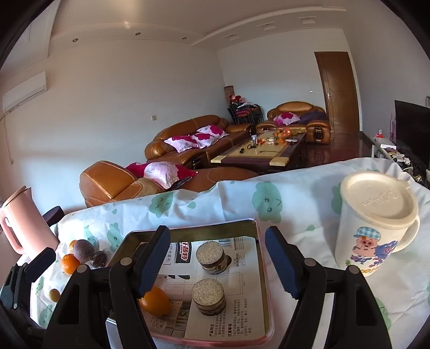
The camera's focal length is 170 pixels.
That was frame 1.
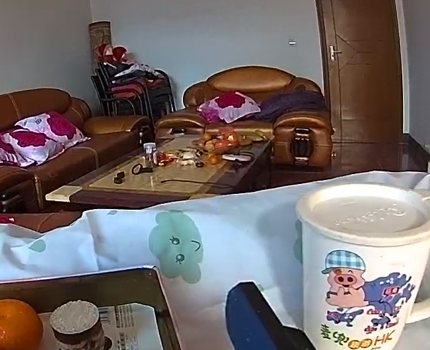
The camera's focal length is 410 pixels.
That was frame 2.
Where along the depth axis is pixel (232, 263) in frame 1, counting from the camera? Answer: 0.20 m
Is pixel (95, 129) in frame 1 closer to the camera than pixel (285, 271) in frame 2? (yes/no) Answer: no
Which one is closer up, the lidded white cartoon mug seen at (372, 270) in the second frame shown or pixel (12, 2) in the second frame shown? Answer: the lidded white cartoon mug seen at (372, 270) in the second frame shown
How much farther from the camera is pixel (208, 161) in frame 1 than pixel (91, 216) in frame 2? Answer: 1.97 m
